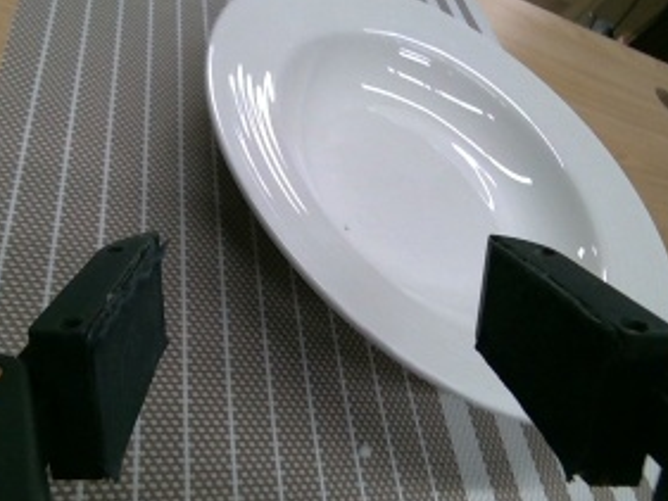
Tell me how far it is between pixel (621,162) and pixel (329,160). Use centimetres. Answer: 25.6
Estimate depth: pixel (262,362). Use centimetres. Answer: 15.4
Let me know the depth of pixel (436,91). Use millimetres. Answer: 263
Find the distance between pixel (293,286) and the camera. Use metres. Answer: 0.175
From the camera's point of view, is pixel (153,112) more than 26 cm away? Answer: no
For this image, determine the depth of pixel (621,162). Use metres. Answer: 0.373
